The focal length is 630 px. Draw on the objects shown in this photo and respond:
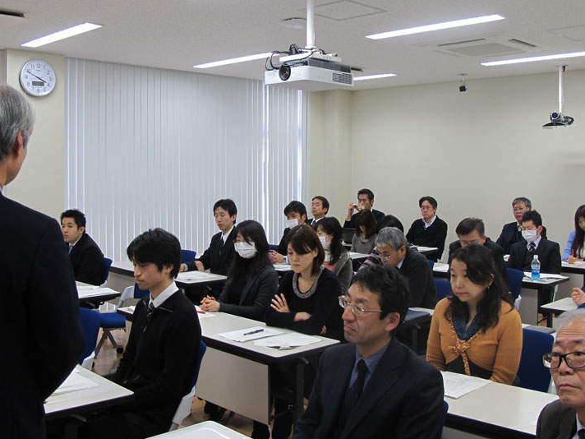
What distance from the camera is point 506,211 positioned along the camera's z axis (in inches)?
352

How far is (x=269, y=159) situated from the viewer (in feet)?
31.3

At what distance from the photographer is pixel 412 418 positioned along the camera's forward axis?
2.11 meters

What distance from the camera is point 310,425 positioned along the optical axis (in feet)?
7.65

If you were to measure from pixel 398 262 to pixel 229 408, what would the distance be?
164 cm

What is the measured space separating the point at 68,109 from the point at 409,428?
6.31m

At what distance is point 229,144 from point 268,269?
4.56m

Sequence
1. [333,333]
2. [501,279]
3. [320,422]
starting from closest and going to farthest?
[320,422] → [501,279] → [333,333]

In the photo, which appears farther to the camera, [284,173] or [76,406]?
[284,173]

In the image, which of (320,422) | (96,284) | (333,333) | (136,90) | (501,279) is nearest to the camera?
(320,422)

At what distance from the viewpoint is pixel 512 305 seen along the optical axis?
10.4ft

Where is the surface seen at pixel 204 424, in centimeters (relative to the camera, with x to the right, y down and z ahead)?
(-32, 75, 235)

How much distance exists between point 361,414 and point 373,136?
844cm

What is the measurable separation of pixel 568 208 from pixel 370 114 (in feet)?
11.1

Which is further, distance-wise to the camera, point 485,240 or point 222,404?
point 485,240

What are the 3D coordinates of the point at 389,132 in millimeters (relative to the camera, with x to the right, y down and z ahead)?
(1554, -1387, 10072)

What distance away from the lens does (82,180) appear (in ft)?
24.5

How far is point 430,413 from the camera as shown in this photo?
83.4 inches

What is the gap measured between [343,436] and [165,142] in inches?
258

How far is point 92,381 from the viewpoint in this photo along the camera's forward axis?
110 inches

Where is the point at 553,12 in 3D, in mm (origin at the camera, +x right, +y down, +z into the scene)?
(2093, -1659, 5033)

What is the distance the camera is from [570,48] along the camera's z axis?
666 cm

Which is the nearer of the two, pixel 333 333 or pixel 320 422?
pixel 320 422
